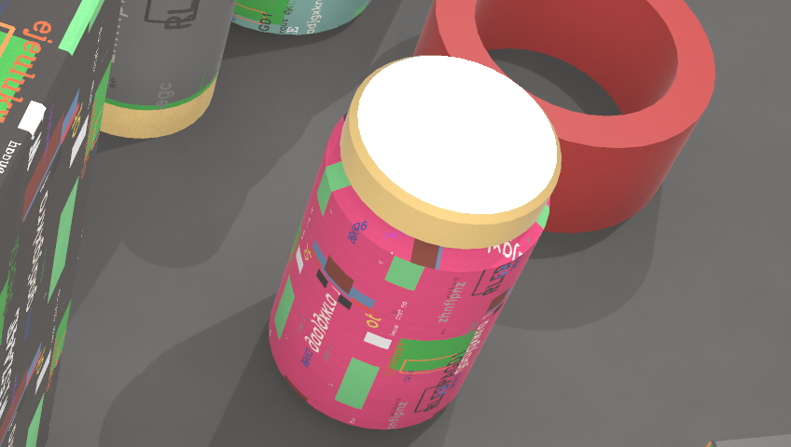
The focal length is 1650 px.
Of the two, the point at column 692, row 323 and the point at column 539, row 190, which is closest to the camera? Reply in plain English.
Out of the point at column 692, row 323 and the point at column 539, row 190, closest to the camera is the point at column 539, row 190.
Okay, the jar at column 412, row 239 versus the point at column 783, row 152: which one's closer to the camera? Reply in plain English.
In the depth comparison of the jar at column 412, row 239 and the point at column 783, row 152, the closer one is the jar at column 412, row 239.
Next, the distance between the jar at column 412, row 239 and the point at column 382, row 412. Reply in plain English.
The real-world distance between the jar at column 412, row 239 and the point at column 382, row 412 is approximately 8.0 cm.
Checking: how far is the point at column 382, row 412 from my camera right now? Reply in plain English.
The camera is separated from the point at column 382, row 412 by 50.5 cm.
